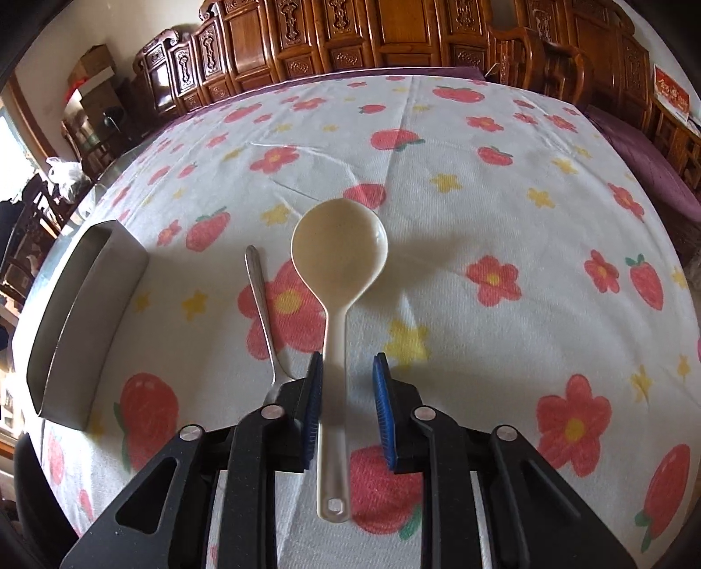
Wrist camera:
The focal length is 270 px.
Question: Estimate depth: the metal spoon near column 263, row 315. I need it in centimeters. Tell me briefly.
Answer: Approximately 16 centimetres.

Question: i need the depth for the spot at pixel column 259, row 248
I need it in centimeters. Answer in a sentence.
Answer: It's roughly 19 centimetres from the lens.

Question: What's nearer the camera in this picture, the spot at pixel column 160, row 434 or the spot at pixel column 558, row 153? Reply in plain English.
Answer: The spot at pixel column 160, row 434, by the look of it.

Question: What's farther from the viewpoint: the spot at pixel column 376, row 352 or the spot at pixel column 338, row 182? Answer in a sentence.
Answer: The farther one is the spot at pixel column 338, row 182.

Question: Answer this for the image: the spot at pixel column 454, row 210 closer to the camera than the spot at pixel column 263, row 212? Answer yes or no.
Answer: yes

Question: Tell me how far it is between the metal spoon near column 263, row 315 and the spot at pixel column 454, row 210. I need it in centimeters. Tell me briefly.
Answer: Roughly 15 centimetres in a straight line.

